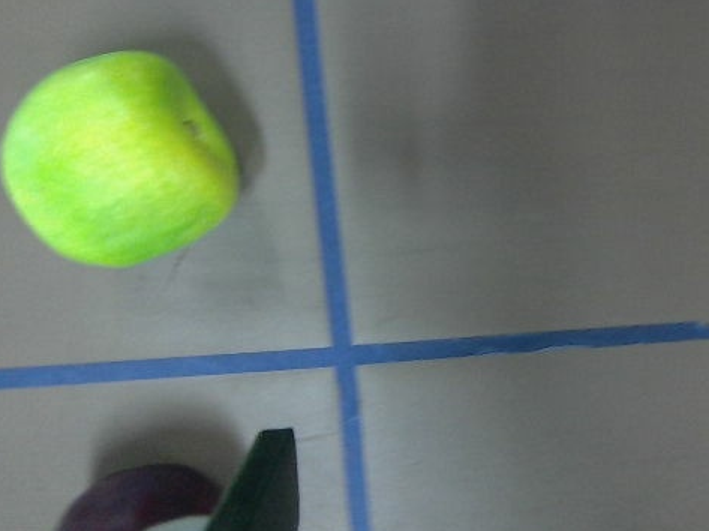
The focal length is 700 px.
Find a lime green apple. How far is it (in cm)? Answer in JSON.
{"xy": [119, 165], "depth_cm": 23.7}
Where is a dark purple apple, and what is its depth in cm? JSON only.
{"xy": [132, 500], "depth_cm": 28.8}
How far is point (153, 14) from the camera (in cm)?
30.0
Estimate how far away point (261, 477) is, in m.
0.12
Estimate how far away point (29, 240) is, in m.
0.31
